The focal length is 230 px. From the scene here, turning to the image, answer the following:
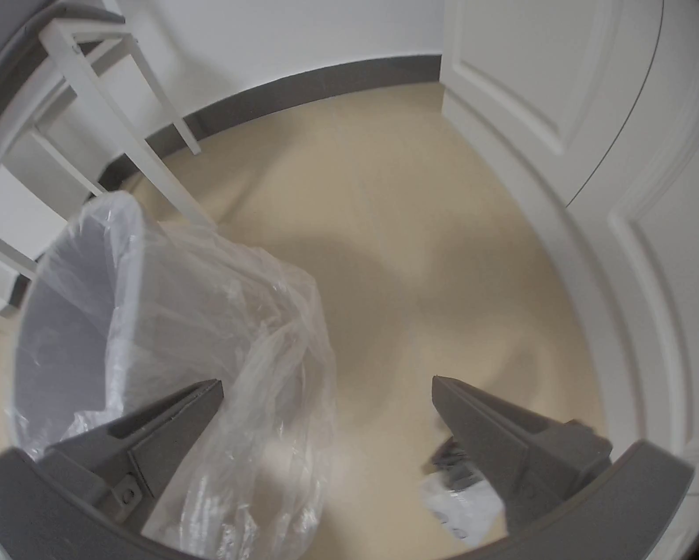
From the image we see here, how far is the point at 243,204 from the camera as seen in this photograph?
1.344 feet

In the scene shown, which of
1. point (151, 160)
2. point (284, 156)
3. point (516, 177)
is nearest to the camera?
point (151, 160)

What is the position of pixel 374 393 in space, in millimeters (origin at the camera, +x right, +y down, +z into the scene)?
(33, 137, 265)

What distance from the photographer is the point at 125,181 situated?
0.544m

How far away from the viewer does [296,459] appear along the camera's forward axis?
9.19 inches

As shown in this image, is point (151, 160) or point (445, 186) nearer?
point (151, 160)

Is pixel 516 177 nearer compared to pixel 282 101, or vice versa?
pixel 516 177

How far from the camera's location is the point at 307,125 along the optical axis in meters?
0.507

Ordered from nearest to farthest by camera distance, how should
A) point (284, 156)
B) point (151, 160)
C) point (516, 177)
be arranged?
point (151, 160), point (516, 177), point (284, 156)

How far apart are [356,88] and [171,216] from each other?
0.630 metres

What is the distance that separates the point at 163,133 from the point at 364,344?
81.7cm

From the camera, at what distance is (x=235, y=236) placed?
1.241 feet

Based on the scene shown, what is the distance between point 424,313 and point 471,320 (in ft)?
0.210

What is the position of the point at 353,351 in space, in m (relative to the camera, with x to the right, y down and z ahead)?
(0.007, 0.091, 0.287)

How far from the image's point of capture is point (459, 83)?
34.8cm

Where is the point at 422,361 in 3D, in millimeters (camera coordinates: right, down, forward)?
(92, 101, 274)

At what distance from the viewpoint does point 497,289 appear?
0.986ft

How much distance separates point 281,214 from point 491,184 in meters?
0.396

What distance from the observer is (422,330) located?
0.289 m

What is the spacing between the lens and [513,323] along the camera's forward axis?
0.279 m

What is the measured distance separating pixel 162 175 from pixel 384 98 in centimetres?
60.0

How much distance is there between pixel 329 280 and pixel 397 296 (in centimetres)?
9.8
